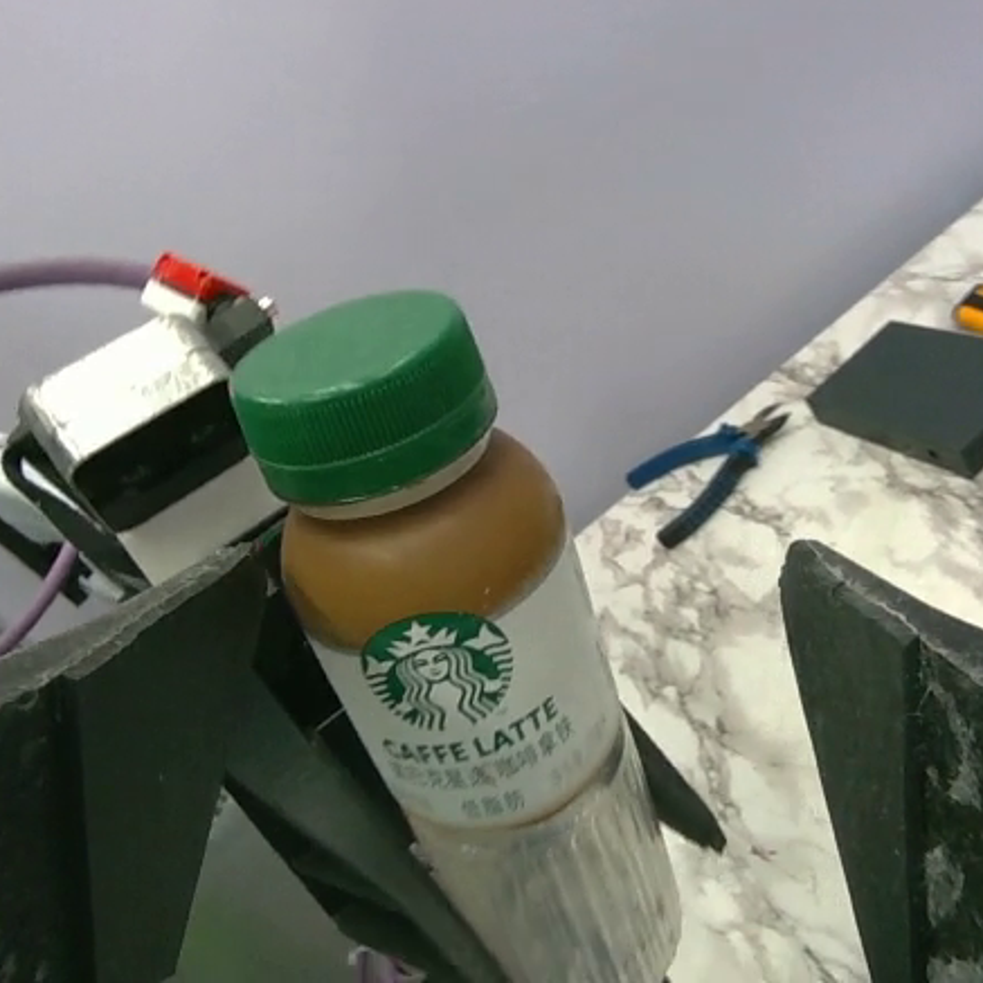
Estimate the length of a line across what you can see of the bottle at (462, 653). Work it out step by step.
True size ≈ 4.6 cm
Opposite edges: (338, 691), (592, 615)
Size in the image = √((592 − 338)² + (691 − 615)²) = 265 px
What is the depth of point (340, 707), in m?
0.243
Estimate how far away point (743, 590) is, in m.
0.616
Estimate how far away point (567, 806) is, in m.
0.166
